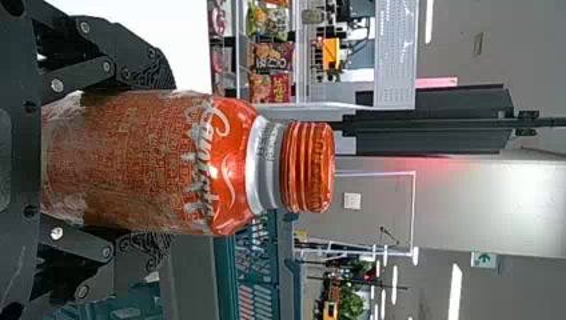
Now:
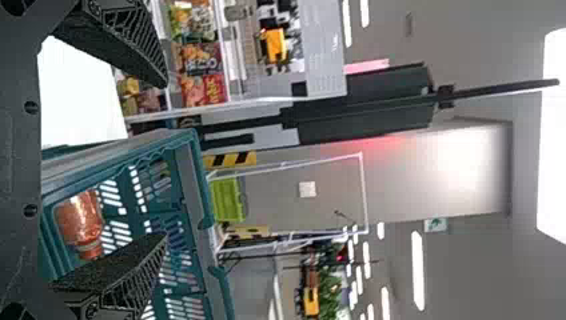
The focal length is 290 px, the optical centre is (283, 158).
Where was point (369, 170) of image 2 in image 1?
[420, 190]
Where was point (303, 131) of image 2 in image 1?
[363, 141]
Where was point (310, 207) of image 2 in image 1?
[353, 219]
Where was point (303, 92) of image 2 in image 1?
[368, 102]
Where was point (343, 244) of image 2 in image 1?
[371, 264]
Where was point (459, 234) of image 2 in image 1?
[511, 274]
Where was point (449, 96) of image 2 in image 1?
[531, 123]
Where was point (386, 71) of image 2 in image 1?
[459, 89]
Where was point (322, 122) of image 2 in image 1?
[384, 133]
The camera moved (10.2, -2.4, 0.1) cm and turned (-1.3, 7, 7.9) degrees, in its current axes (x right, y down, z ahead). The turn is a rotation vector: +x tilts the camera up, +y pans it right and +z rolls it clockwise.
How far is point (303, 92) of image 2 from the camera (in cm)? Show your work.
In image 1: (368, 102)
Lens distortion: small
With the camera's turn undone = (368, 102) rotated by (1.3, -7, -7.9) degrees = (322, 88)
Disparity in x = 322 - 303 = 19 px
Pixels from centre = 322 - 283 = 39 px
Depth = (focal length × move right - pixels from centre × move ahead) / disparity = (290 × 10.2 - 39 × 0.1) / 19 = (2958 - 3.9) / 19 = 2954.1 / 19 = 155.5 cm
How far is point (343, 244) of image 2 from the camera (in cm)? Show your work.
In image 1: (371, 264)
Lens distortion: small
With the camera's turn undone = (371, 264) rotated by (1.3, -7, -7.9) degrees = (346, 243)
Disparity in x = 346 - 343 = 3 px, too small to triangulate
Depth by eye ≈ 755.6 cm
